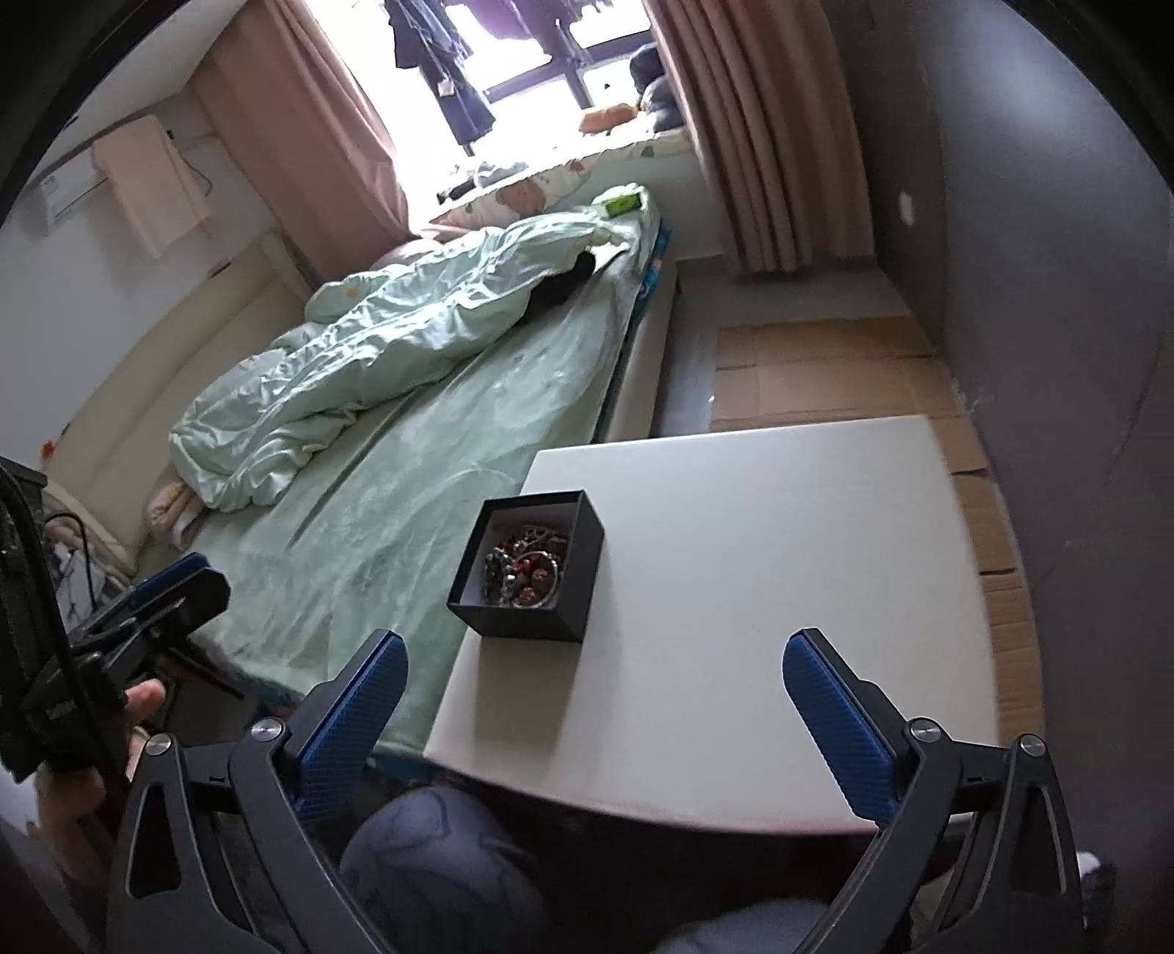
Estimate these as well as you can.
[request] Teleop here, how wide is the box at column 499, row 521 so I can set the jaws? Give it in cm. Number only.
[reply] 11.9
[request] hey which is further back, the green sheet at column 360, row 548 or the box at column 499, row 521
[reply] green sheet
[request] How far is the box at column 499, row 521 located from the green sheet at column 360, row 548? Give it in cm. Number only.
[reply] 24.8
